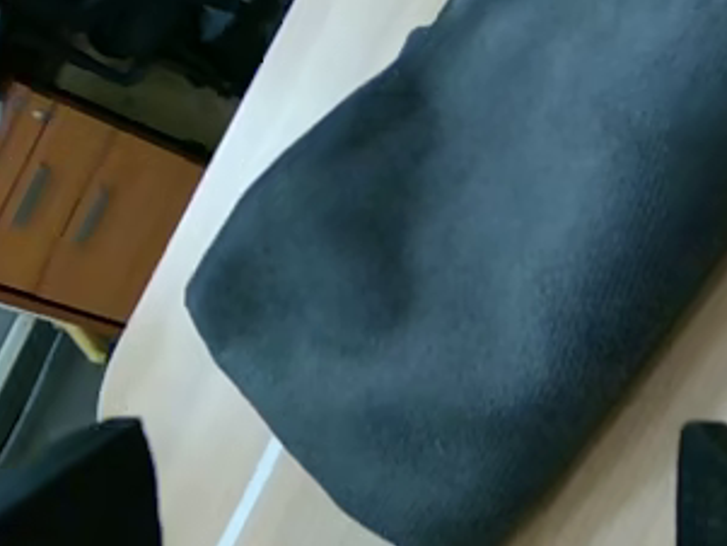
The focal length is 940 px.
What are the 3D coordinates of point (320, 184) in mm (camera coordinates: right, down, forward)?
(-15, -33, 352)

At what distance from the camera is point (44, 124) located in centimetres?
192.9

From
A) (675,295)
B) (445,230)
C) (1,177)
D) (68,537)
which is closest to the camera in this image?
(68,537)

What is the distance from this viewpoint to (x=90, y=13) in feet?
5.777

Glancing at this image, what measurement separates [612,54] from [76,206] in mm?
1862

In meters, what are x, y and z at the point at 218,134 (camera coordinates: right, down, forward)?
(-0.360, -0.356, 2.454)

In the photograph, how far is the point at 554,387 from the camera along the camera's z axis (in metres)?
0.264

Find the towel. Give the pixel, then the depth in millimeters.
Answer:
[493,225], 310 millimeters

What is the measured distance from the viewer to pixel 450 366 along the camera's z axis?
0.294m

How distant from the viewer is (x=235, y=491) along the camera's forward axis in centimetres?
44.5

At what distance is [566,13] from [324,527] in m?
0.217

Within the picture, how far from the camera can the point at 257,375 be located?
35.1cm

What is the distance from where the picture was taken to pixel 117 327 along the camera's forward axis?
2154mm

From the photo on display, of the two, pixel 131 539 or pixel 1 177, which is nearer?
pixel 131 539

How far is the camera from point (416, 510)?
29.0 cm

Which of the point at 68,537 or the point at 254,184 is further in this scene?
the point at 254,184

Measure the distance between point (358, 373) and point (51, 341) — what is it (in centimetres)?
248.5

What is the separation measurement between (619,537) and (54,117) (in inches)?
72.64
